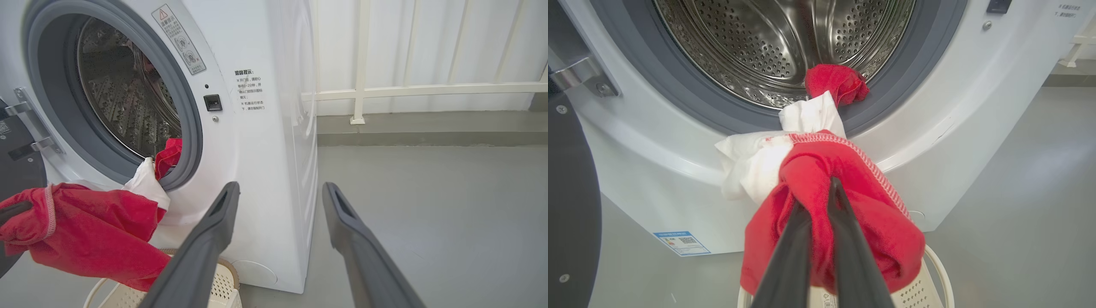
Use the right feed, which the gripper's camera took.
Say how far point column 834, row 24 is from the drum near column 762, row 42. 174 mm
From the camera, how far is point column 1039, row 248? 432 mm
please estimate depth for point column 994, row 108 244 mm
